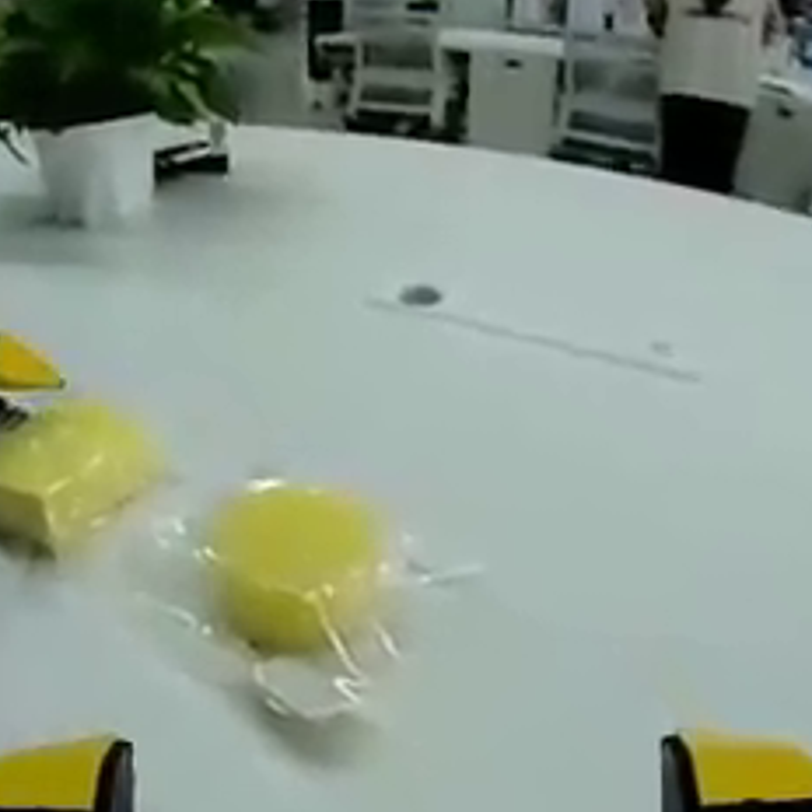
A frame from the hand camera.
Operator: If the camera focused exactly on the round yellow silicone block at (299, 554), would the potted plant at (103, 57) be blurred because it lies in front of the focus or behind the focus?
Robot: behind the focus
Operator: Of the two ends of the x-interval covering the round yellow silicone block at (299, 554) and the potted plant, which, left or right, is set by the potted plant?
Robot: left
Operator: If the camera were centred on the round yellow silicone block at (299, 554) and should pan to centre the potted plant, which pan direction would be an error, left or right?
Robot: right
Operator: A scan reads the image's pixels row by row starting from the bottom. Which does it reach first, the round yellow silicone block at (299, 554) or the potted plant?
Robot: the round yellow silicone block
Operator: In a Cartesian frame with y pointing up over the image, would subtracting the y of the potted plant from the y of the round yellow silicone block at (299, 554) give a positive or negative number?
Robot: negative
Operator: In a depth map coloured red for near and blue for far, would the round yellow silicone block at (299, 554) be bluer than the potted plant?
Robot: no
